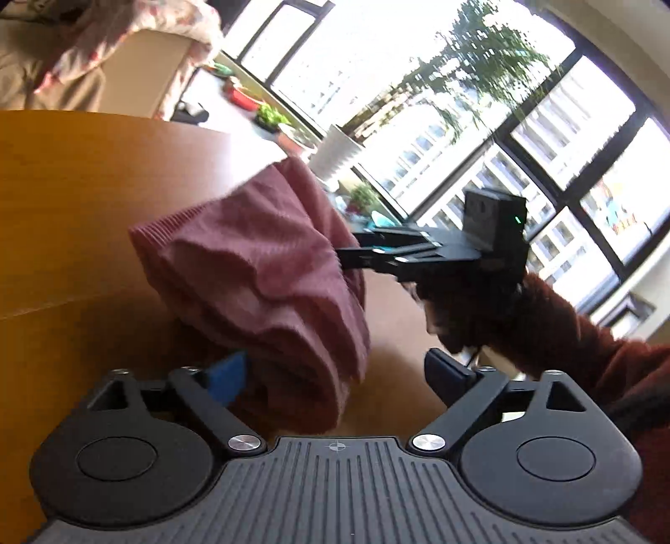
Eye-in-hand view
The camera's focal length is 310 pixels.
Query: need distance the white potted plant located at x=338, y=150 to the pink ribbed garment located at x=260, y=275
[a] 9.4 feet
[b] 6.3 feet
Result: [b] 6.3 feet
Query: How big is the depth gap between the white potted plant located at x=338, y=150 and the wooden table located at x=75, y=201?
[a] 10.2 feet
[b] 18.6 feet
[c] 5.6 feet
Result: [c] 5.6 feet
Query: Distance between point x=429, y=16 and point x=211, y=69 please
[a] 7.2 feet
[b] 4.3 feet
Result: [a] 7.2 feet
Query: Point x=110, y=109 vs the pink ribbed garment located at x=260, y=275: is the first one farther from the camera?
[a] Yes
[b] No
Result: [a] Yes
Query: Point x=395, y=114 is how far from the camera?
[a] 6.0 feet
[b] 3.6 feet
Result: [a] 6.0 feet
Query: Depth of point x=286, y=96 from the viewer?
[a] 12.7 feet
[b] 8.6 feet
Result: [b] 8.6 feet
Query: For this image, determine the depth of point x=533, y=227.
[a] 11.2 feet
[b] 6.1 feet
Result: [b] 6.1 feet
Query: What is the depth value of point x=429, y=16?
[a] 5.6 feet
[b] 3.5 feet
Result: [a] 5.6 feet
